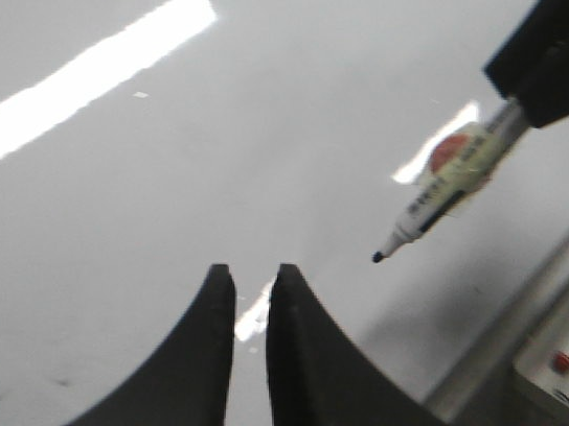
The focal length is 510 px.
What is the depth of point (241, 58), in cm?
35.7
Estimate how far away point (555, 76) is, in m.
0.20
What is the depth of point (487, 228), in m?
0.36
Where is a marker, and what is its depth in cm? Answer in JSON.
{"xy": [464, 160], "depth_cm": 22.3}
